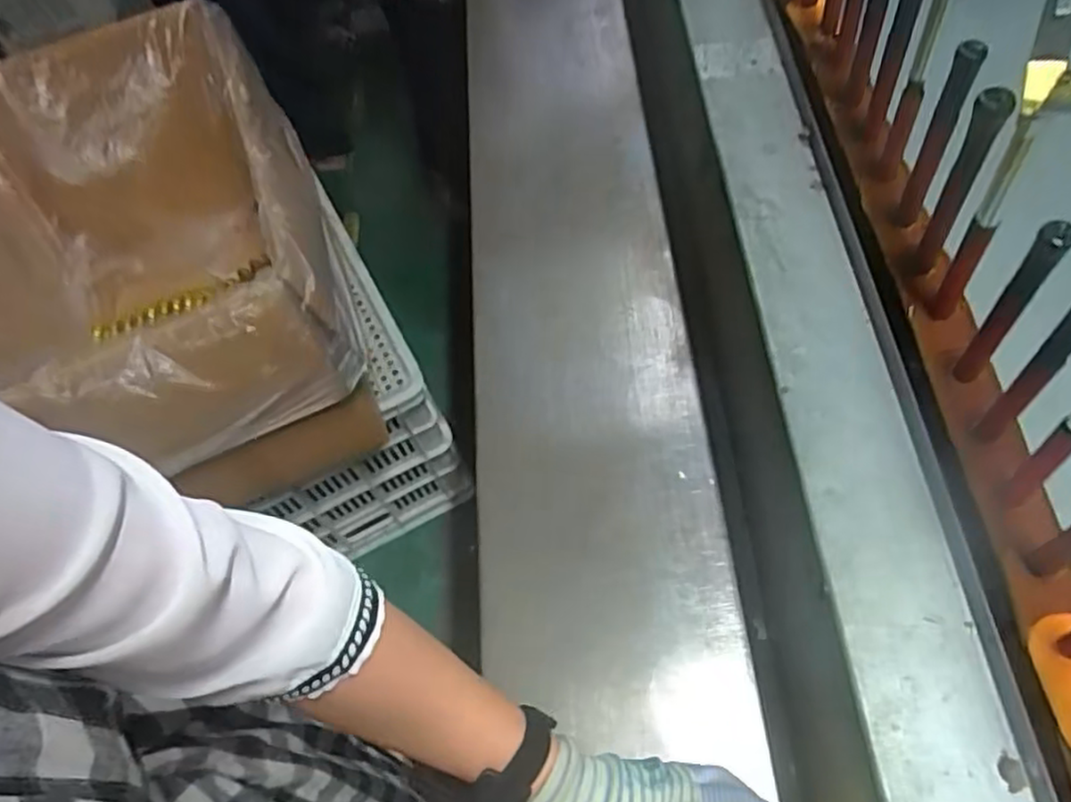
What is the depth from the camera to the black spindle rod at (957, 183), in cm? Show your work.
Edge pixels: (1004, 88), (910, 275)
True size across the line of sight: about 15.0 cm
Size in pixels = sqrt((1004 - 910)^2 + (275 - 88)^2) = 209 px
Focal length: about 700 px
Depth = focal length * true size / size in pixels = 700 * 15.0 / 209 = 50.2 cm
